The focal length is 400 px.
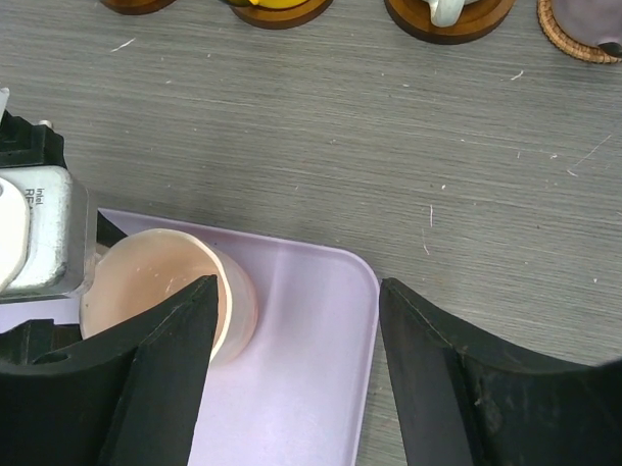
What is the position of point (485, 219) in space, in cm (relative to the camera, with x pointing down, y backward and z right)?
(-1.0, -30.2, 13.1)

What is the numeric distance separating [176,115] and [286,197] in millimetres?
123

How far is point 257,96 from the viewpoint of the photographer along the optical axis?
1.114ft

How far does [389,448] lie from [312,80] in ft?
0.951

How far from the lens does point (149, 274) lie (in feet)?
0.865

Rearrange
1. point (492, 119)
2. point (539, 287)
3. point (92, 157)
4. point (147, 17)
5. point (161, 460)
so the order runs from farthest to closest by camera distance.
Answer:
point (147, 17), point (92, 157), point (492, 119), point (539, 287), point (161, 460)

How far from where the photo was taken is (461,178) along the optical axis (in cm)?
31.0

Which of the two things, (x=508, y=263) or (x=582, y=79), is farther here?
(x=582, y=79)

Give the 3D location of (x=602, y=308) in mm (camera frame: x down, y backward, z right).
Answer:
(53, -282, 204)

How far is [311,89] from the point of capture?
13.26 inches

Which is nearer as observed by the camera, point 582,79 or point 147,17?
point 582,79

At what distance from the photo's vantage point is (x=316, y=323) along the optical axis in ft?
0.964

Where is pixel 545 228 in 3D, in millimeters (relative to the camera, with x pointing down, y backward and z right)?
(-3, -297, 173)

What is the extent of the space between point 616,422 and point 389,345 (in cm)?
9.2

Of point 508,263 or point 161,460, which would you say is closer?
point 161,460

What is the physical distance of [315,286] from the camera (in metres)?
0.299

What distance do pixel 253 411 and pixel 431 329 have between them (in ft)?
0.751

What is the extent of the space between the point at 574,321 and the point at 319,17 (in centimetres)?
31.5

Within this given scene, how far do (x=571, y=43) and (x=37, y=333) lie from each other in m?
0.407

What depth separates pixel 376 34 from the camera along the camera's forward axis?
34.2 centimetres

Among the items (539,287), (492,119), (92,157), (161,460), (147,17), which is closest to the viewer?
(161,460)

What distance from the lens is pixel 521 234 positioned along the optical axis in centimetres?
29.7

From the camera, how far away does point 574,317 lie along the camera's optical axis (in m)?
0.282
